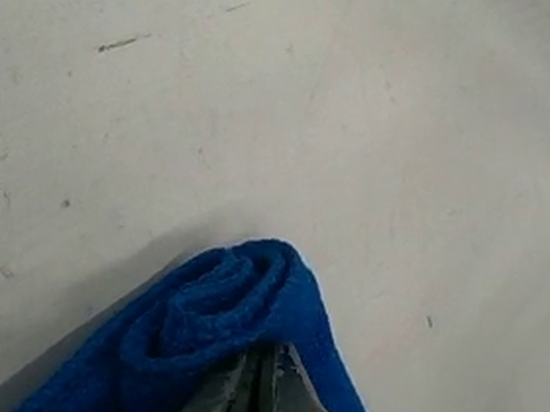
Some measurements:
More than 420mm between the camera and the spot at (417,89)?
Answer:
no
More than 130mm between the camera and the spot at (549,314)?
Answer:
yes
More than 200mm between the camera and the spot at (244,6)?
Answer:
no
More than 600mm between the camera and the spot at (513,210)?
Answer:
no
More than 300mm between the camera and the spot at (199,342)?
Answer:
no
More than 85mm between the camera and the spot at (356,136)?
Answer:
yes
